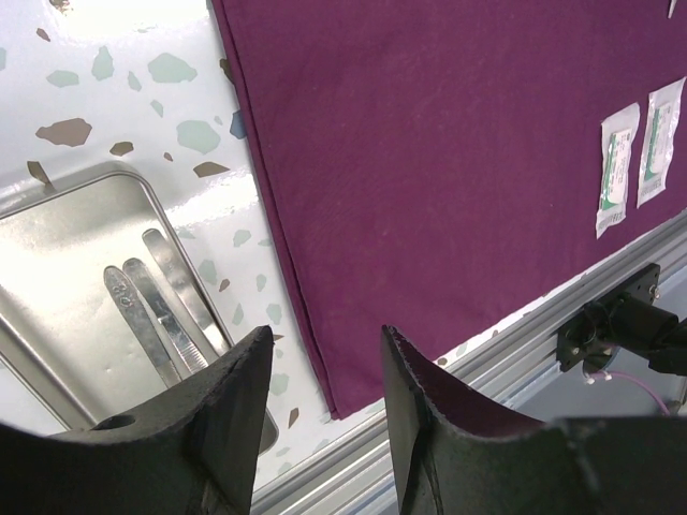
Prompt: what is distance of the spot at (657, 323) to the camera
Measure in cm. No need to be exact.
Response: Around 47 cm

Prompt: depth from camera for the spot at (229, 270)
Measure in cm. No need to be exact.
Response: Around 25 cm

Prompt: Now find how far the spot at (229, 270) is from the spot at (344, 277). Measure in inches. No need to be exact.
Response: Around 3 in

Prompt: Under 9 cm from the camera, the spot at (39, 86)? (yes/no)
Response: No

